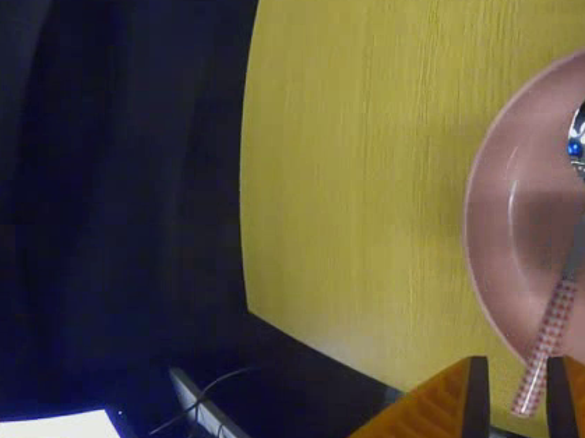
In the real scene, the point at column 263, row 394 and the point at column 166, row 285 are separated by 330mm, point to point.
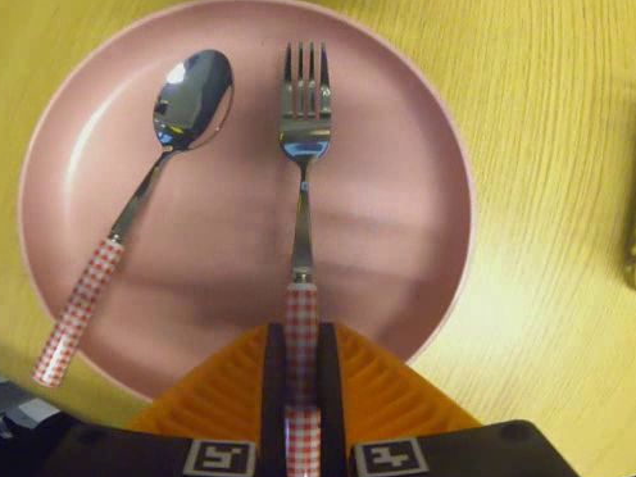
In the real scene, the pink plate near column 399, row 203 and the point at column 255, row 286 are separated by 75mm, point to point.
